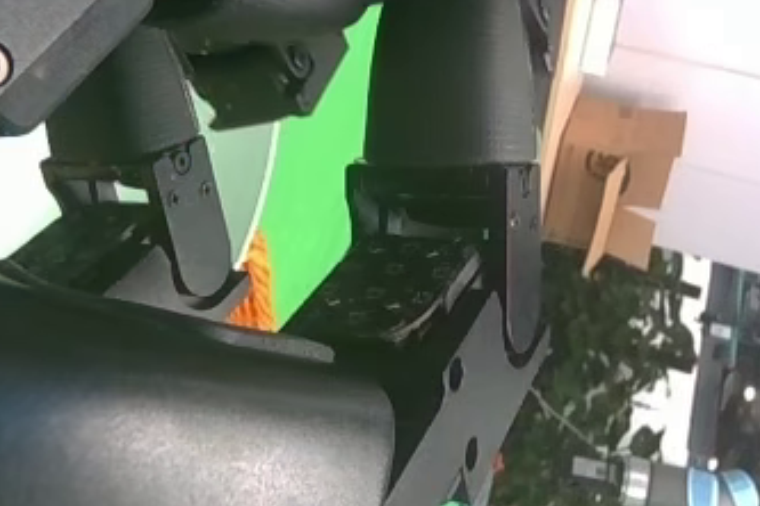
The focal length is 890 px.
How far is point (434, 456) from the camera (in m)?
0.125
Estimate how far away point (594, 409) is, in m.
4.381
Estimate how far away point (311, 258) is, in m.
0.766
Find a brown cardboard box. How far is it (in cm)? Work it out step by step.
Pixel: (619, 149)
Opposite edges: (592, 269), (628, 109)
Span in the image = √((628 - 592)² + (269 - 109)²) = 164 px
Physical span ≈ 45.9 cm
Depth = focal length · physical span / span in the image = 890 · 45.9 / 164 = 249.1 cm
